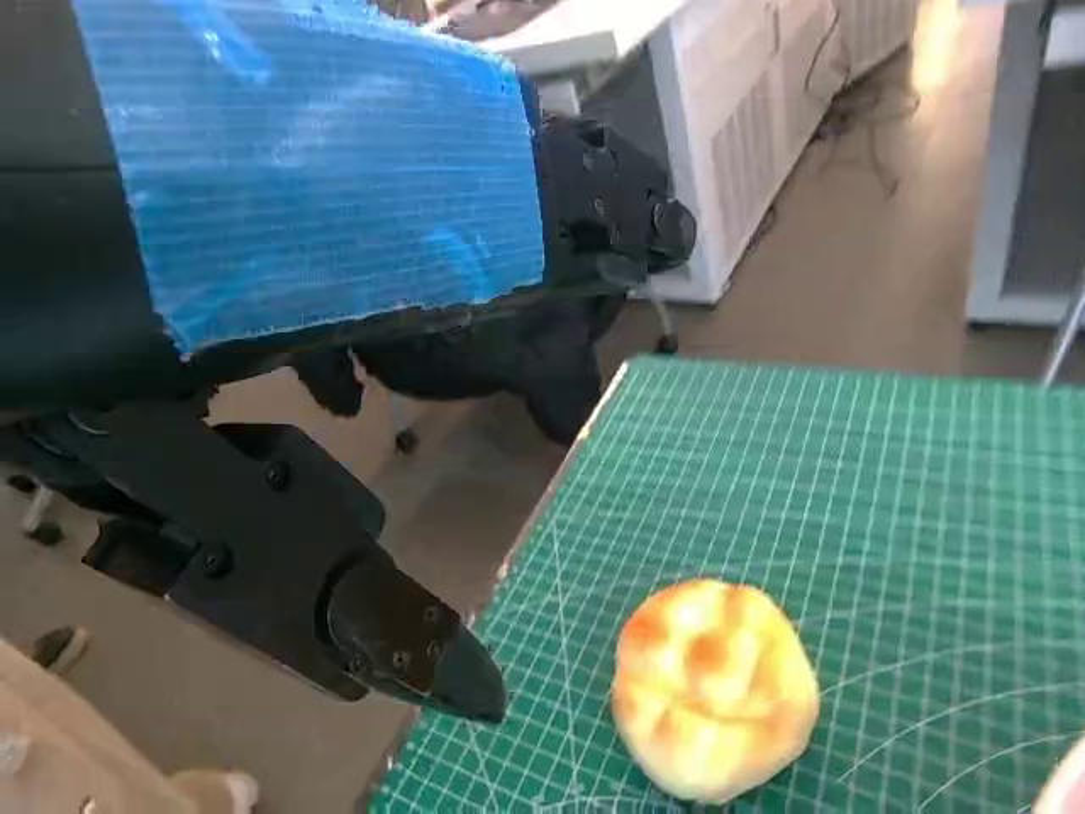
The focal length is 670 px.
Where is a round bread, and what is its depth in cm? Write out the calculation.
Pixel: (712, 687)
Edges: (619, 736), (799, 638)
Apparent size = √((799 − 619)² + (736 − 638)²) = 205 px
Real size ≈ 7.6 cm
Depth = focal length × real size ÷ apparent size = 670 × 7.6 ÷ 205 = 24.8 cm
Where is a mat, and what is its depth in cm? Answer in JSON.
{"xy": [848, 492], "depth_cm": 33.3}
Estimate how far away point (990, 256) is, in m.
1.306
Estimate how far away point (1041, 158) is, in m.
1.121
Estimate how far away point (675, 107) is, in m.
1.426
